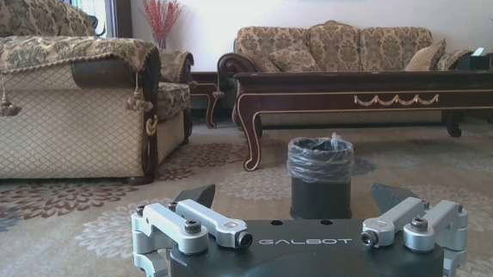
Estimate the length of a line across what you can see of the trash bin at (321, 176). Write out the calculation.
Real size ≈ 20.1 cm
Edge pixels: (291, 176), (350, 176)
Size in pixels = 350 - 291 = 59 px
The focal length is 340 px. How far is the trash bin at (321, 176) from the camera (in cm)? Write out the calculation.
Depth = focal length * real size / size in pixels = 340 * 20.1 / 59 = 115.8 cm
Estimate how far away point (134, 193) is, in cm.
146.2
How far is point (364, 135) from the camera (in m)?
2.65
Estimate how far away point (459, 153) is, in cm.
206.6
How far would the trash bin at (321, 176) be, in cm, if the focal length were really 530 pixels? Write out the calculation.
Depth = focal length * real size / size in pixels = 530 * 20.1 / 59 = 180.6 cm
